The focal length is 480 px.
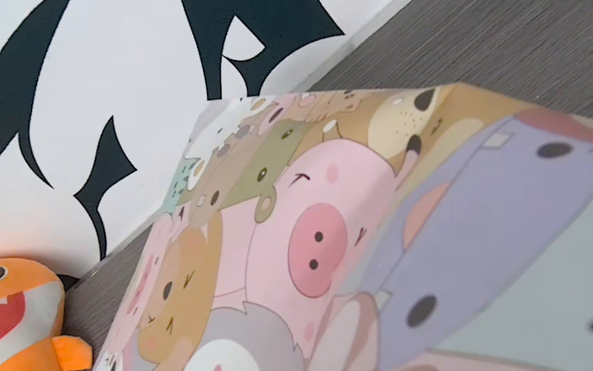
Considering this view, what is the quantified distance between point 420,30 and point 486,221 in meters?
0.31

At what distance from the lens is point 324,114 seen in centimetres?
17.3

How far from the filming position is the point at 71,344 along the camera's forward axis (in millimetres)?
442

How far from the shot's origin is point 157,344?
0.19m

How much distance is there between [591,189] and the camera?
65mm

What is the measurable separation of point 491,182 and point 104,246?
1.657 ft

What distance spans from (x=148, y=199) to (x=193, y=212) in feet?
0.98

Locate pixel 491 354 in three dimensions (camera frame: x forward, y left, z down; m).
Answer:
(0.059, -0.025, 0.021)

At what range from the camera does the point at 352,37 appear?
42.5 centimetres

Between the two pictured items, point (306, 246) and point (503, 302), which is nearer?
point (503, 302)

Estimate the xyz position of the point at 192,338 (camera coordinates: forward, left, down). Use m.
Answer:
(0.173, 0.038, 0.053)

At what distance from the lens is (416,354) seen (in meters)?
0.07

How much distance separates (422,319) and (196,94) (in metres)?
0.38

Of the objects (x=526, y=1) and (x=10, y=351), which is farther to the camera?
(x=10, y=351)

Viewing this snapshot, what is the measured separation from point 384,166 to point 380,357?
0.07 m

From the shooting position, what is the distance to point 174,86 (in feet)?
1.36

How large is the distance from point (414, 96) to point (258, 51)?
0.946ft

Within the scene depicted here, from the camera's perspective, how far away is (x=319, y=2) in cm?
39.9

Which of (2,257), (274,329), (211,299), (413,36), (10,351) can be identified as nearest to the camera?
(274,329)

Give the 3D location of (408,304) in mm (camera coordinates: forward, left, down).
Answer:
(77, -19, 18)

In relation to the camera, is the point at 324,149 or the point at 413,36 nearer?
the point at 324,149

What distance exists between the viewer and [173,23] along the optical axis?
38.1 cm

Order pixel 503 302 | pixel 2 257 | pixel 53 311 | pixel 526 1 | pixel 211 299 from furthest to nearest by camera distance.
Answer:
pixel 2 257, pixel 53 311, pixel 526 1, pixel 211 299, pixel 503 302
